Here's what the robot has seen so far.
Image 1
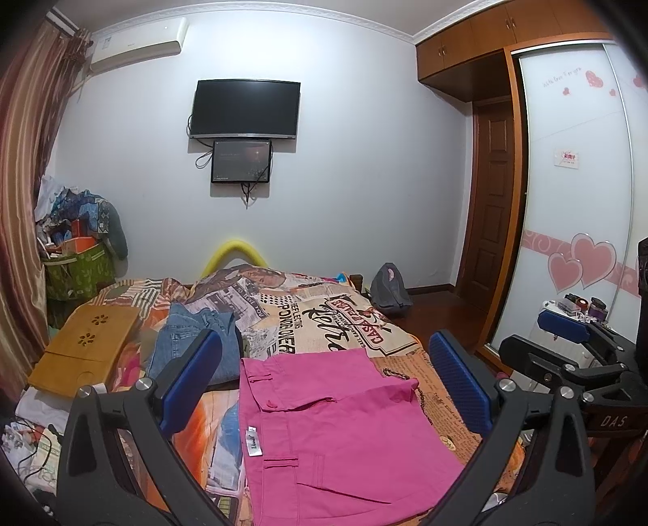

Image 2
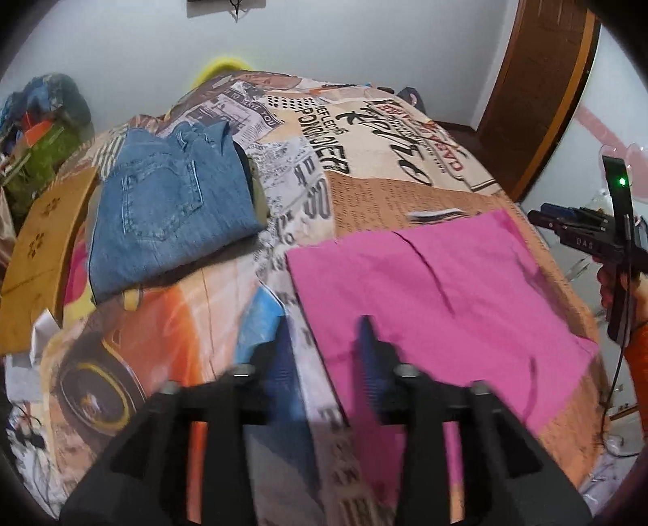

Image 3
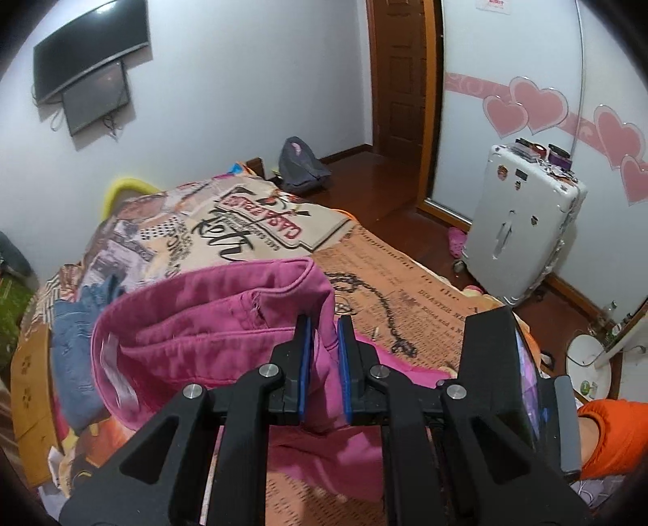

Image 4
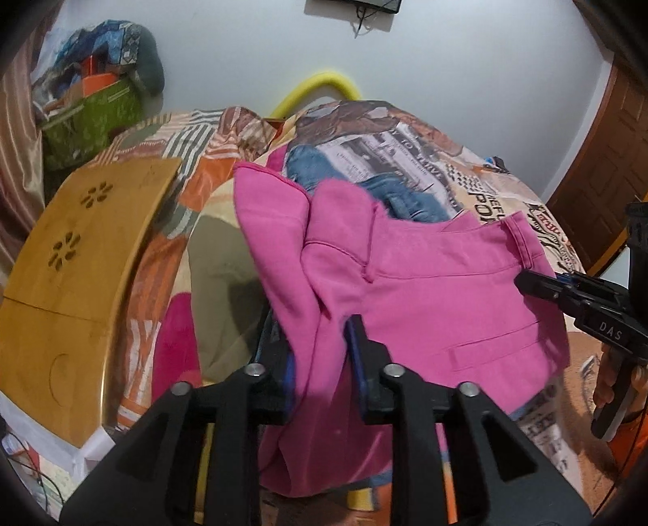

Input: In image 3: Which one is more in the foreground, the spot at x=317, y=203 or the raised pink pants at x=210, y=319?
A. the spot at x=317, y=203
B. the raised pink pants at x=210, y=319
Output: B
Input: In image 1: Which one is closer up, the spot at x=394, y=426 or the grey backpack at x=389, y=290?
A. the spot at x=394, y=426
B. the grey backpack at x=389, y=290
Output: A
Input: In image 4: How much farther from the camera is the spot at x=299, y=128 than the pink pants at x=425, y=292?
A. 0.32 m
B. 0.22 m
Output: A
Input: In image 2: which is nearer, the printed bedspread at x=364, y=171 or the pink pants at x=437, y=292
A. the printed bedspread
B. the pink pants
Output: B
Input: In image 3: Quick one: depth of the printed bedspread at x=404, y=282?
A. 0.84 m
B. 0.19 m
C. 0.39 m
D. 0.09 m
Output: C
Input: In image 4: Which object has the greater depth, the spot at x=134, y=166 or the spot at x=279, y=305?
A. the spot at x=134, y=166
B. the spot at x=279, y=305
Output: A
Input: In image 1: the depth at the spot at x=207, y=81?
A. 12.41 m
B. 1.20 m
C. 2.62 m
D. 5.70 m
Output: B
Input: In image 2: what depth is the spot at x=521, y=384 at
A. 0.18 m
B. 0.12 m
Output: B
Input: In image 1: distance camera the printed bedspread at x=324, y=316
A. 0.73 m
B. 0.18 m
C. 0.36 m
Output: A
